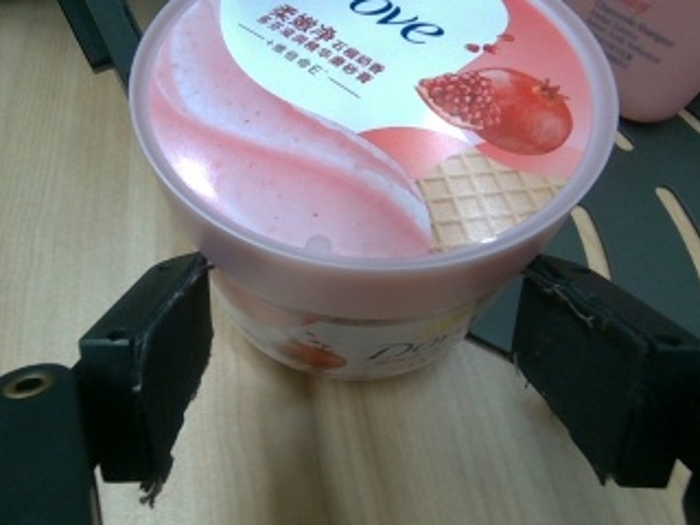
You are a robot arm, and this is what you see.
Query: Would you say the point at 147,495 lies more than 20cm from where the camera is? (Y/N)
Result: N
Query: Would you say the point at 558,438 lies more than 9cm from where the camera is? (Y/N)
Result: Y
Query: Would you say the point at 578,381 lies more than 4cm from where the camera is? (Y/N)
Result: Y
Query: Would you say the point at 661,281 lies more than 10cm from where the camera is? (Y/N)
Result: Y
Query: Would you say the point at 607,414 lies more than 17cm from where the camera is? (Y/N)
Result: N
